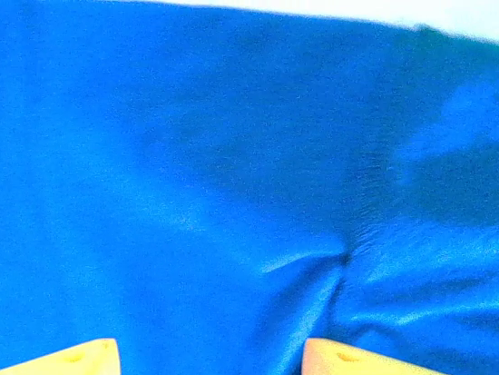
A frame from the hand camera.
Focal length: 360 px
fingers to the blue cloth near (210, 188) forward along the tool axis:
7.7 centimeters
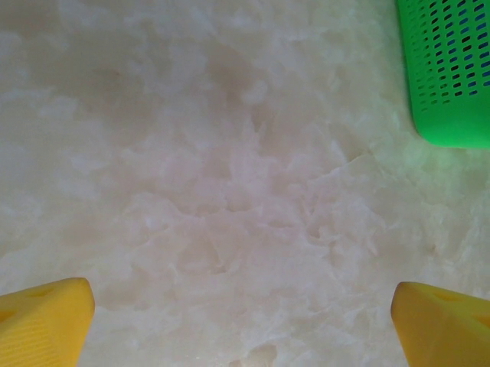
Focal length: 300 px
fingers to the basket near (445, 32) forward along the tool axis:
23.5 centimeters
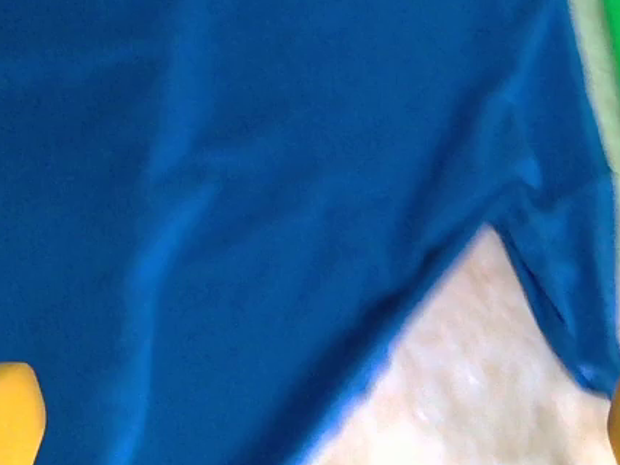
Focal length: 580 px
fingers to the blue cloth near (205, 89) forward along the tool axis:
20.9 centimeters
